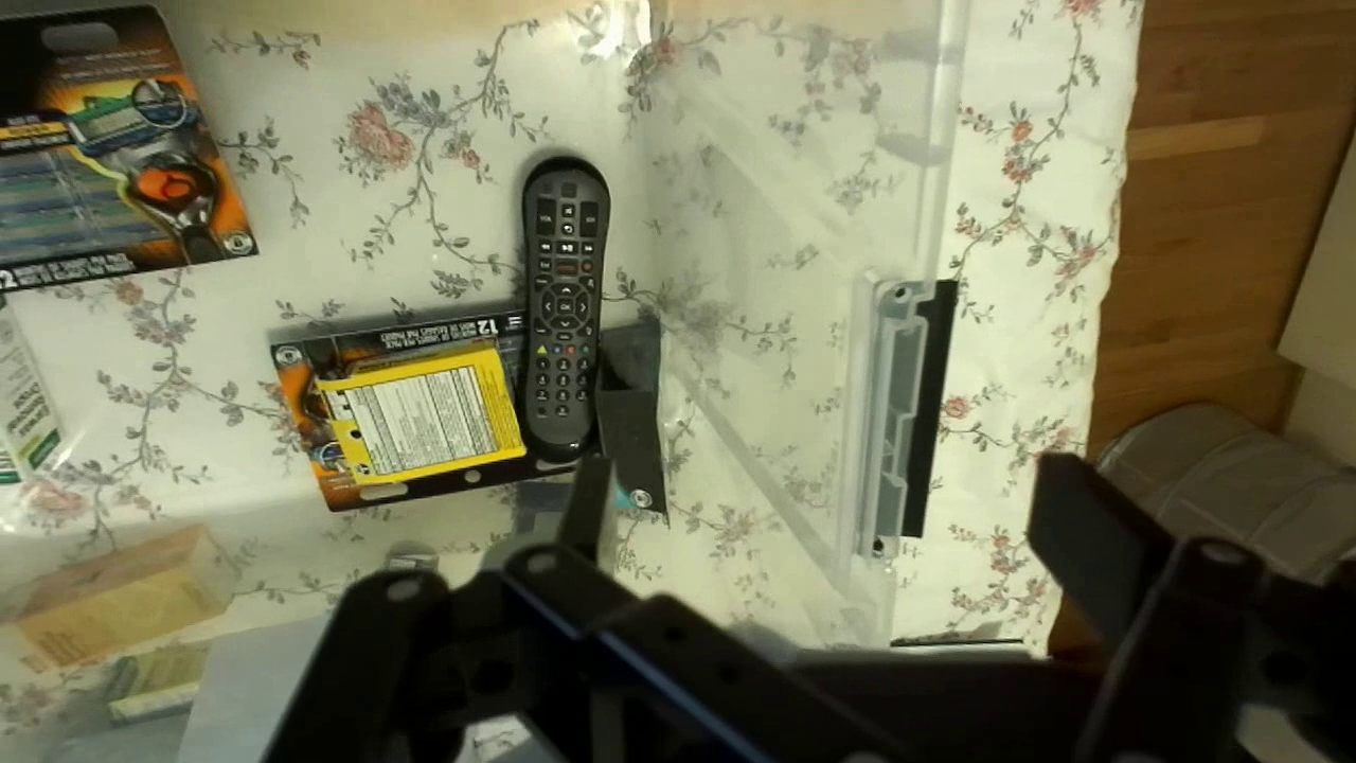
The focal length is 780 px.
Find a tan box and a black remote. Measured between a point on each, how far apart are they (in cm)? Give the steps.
Tan box: at (121, 601), depth: about 51.2 cm
Black remote: at (566, 309), depth: about 48.3 cm
Offset in the image plane: about 35.2 cm
Depth offset = 51.2 - 48.3 = 2.9 cm
Straight-line distance = sqrt(offset in the image plane^2 + depth offset^2) = sqrt(35.2^2 + 2.9^2) = 35.3 cm
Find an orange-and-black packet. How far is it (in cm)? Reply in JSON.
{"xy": [429, 485], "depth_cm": 54.3}
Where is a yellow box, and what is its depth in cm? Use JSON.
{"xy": [423, 413], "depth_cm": 49.0}
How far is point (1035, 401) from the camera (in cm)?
62.8
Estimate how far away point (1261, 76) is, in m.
1.516
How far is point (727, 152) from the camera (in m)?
0.415
